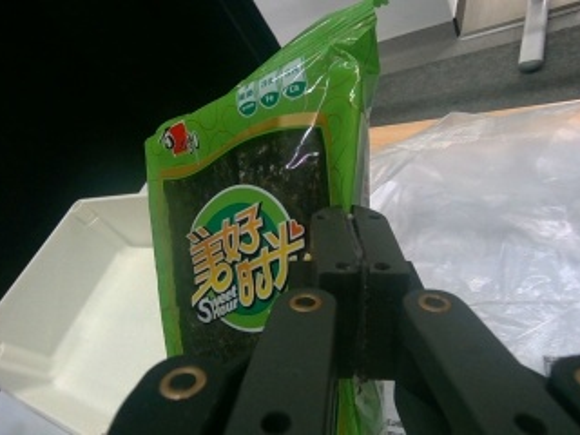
<question>Distance from camera to the point at 350,327: does it exceed 20cm? Yes or no?</question>
<answer>No.</answer>
<question>From where this photo was taken, how far away is the packet at 238,225?</question>
<answer>15.0cm.</answer>
<question>From the camera's point of view, is the point at 415,185 or the point at 214,57 farther away?</question>
<answer>The point at 214,57.</answer>
<question>is the point at 31,89 closer than 60cm to the camera
Yes or no?</question>
<answer>No.</answer>
<question>If I drew a straight line from the point at 196,138 to the packet at 238,225, how long would it be?</question>
<answer>4.3cm.</answer>
<question>Would you say the point at 193,62 lies more than 200cm from where the camera is? Yes or no?</question>
<answer>No.</answer>
